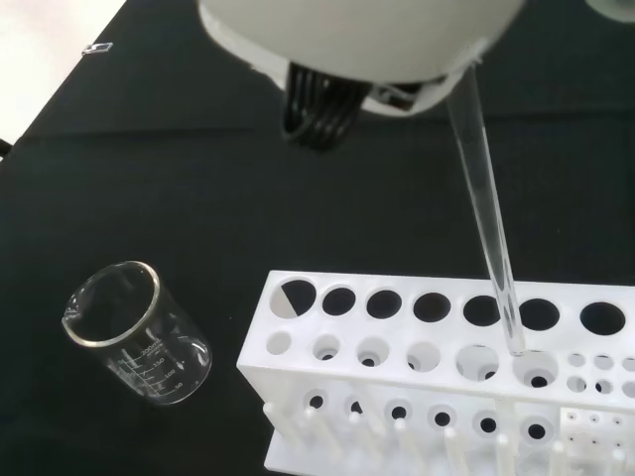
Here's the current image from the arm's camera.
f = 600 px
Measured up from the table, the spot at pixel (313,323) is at 91 millimetres.
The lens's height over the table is 394 millimetres.
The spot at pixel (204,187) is 0 millimetres above the table.
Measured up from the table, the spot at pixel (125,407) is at 0 millimetres.
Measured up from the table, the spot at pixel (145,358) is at 67 millimetres.
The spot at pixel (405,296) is 92 millimetres above the table.
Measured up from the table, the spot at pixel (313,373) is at 90 millimetres.
